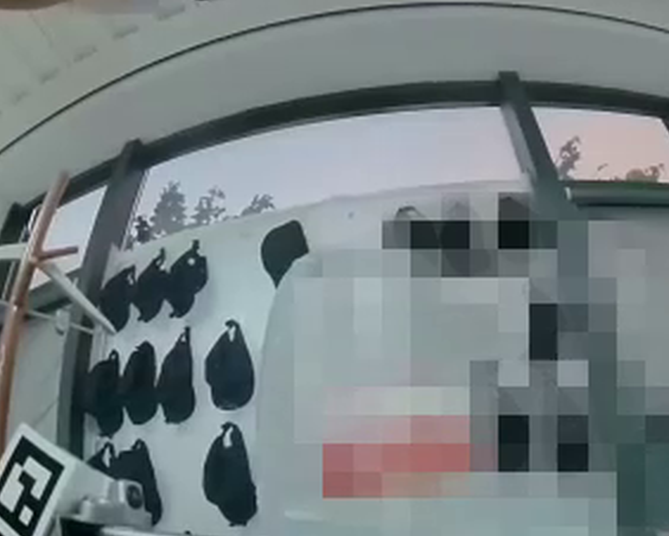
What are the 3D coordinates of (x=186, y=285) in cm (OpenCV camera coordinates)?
(-51.3, 4.4, 133.0)

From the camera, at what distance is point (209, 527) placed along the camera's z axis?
916mm

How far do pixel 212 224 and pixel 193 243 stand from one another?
0.096 meters

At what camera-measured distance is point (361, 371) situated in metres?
0.336

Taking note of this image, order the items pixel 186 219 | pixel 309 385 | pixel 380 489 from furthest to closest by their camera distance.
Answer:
pixel 186 219 → pixel 309 385 → pixel 380 489

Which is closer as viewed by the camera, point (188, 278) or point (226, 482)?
point (226, 482)

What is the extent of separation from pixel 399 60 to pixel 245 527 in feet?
5.718

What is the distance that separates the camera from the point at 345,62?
153.1cm

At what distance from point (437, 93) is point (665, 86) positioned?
1.112 meters

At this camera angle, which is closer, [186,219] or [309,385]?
[309,385]

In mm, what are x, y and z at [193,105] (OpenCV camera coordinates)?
(-641, -719, 1700)

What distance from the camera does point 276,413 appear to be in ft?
1.190

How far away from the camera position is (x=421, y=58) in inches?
58.11

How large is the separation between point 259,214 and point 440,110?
33.12 inches

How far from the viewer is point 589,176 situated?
3.917ft

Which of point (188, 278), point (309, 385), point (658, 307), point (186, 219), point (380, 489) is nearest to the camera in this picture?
point (380, 489)

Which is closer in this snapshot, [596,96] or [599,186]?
[599,186]

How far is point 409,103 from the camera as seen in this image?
5.078 feet

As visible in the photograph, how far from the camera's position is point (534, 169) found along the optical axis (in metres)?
1.141

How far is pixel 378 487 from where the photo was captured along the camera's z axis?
0.885 ft

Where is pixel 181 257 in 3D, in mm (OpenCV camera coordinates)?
(-555, -54, 1410)

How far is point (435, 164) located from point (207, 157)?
3.213ft

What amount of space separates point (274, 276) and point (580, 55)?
1533mm
